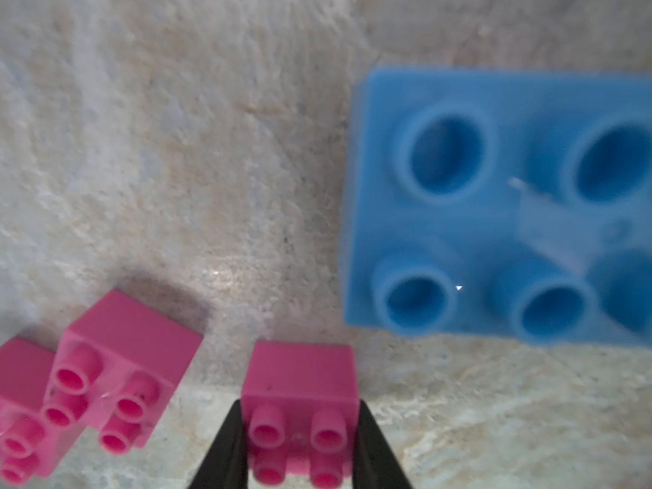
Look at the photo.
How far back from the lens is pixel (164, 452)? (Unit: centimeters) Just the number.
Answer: 11.6
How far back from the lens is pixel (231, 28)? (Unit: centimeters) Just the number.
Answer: 6.3
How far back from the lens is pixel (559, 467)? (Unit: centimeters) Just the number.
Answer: 11.3
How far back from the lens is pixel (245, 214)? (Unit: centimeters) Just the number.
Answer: 7.8
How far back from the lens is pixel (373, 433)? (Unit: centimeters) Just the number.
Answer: 7.7
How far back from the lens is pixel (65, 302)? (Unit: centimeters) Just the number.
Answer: 9.0
